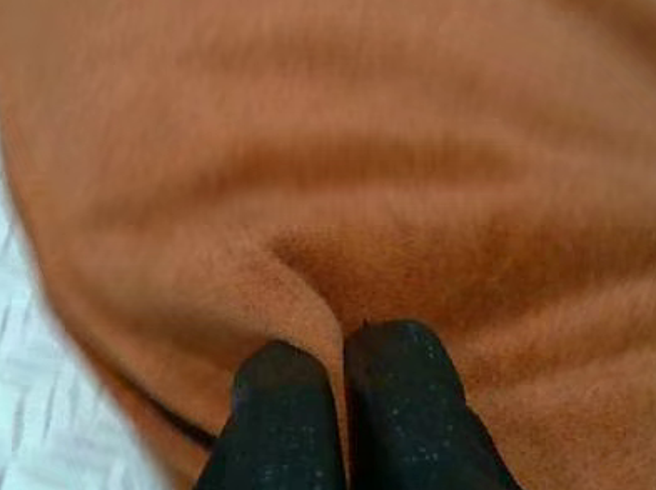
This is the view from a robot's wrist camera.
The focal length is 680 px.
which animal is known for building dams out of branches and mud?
beavers are known for building dams.
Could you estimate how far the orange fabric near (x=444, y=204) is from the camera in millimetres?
Seen from the camera, the orange fabric near (x=444, y=204) lies at a depth of 112mm.
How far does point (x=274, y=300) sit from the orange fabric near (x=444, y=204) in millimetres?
The distance of the orange fabric near (x=444, y=204) from point (x=274, y=300) is about 36mm.
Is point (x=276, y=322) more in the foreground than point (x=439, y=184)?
Yes
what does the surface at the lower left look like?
it's a pale, whitish surface with a faint textured pattern.
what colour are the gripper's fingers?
they're black, with some small pale specks on them.
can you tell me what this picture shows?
a close-up of two dark gripper fingers pressing into or pinching a soft, wrinkled orange-brown fabric, with a pale surface visible at the lower left.
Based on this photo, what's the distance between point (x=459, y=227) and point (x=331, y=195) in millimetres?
distance from point (x=459, y=227) to point (x=331, y=195) is roughly 21mm
